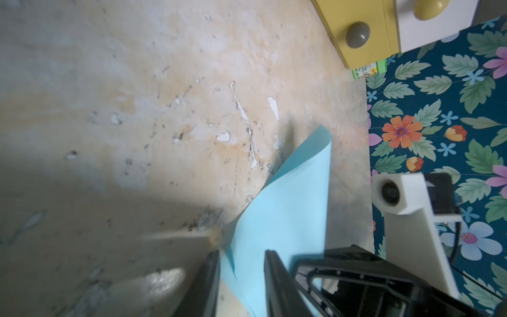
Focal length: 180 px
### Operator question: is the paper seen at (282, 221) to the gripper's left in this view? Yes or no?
No

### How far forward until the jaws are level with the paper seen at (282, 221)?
The fingertips would draw level with the paper seen at (282, 221) after a forward move of 0.035 meters.

